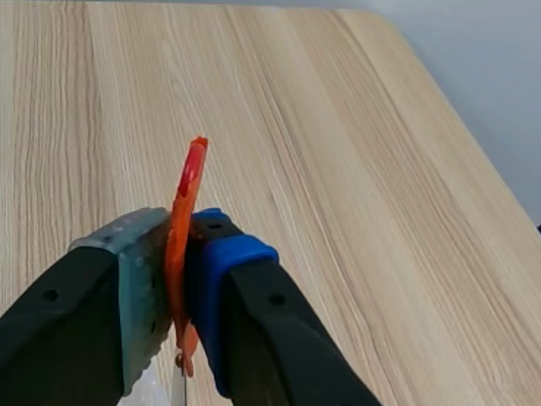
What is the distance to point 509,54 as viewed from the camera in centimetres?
76.1

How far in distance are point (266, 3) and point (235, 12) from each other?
0.118 meters

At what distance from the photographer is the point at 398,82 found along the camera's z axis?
687mm

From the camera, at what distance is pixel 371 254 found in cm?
50.4

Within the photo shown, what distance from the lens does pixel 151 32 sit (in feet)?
2.133

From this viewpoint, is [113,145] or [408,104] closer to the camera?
[113,145]

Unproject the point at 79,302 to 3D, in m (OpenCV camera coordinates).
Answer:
(-0.029, 0.015, 0.085)

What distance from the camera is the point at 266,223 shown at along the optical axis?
0.502 metres

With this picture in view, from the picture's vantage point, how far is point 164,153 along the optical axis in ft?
1.741

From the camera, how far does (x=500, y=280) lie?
51.5 cm

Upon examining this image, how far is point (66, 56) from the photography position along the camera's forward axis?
0.591m

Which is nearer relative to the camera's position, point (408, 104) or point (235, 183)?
point (235, 183)

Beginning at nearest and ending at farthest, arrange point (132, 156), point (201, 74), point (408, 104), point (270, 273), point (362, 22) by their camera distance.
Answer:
point (270, 273)
point (132, 156)
point (201, 74)
point (408, 104)
point (362, 22)

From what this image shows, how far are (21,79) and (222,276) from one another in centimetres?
52.9

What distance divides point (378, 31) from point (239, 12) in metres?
0.183

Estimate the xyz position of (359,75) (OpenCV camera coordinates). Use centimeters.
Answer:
(10.3, -14.8, 68.0)

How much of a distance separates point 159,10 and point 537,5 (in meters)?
0.456

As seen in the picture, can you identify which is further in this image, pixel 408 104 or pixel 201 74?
pixel 408 104

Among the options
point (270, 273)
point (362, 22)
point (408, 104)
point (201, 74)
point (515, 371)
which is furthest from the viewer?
point (362, 22)

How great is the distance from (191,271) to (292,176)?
0.434m

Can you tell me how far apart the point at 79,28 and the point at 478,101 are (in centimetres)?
53.6

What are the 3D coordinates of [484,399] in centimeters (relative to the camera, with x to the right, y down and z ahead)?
(15.9, 14.7, 43.3)

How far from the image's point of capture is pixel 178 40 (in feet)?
2.132
